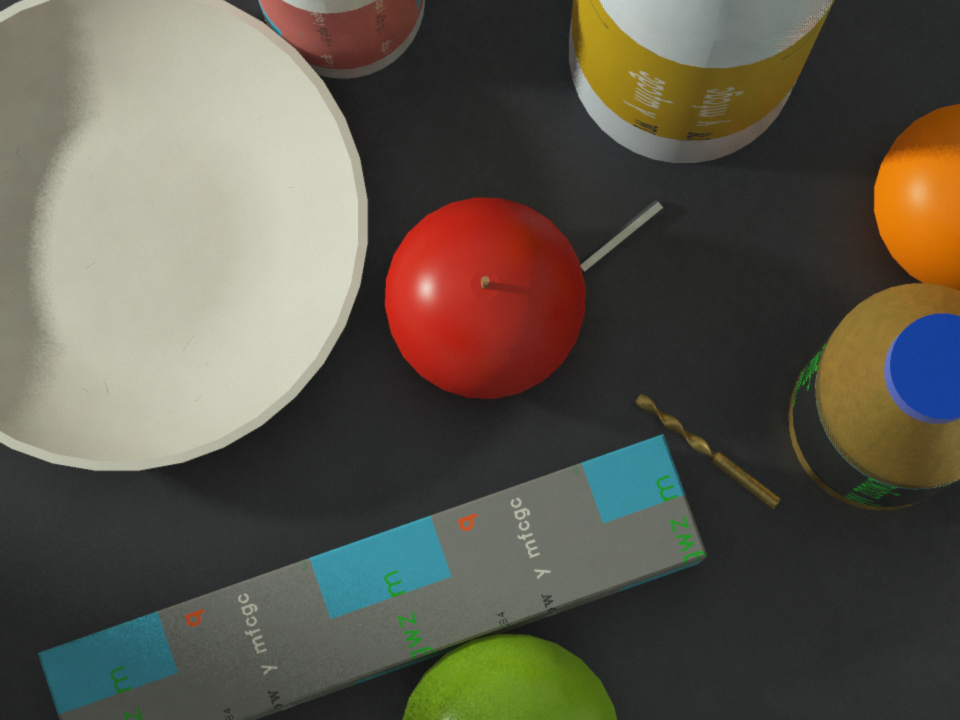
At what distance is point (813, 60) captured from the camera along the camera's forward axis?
1.067 m

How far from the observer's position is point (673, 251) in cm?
105.9

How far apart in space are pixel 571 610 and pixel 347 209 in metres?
0.148

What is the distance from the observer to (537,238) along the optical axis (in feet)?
3.307

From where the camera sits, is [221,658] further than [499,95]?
No

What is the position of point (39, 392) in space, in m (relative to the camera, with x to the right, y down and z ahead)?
(-0.142, 0.010, 1.040)

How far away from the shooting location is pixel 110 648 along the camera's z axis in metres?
1.000

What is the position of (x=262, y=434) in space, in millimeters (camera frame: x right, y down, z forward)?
(-71, 24, 1052)

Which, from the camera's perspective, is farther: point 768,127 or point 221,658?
point 768,127

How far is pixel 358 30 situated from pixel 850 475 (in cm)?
20.4

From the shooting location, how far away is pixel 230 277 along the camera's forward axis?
105.4 centimetres

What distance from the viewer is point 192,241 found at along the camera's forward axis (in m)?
1.056

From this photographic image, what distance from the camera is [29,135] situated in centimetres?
105.8

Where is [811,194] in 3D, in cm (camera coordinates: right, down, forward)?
(10.9, -5.4, 106.1)

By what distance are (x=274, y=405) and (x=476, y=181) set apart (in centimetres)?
10.6

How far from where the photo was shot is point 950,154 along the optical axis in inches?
39.68

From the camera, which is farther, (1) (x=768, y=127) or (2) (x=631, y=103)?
(1) (x=768, y=127)

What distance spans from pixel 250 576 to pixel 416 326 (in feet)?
0.345

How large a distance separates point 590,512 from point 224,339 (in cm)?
13.7

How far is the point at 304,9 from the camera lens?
3.186 ft

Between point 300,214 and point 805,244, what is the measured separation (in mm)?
165
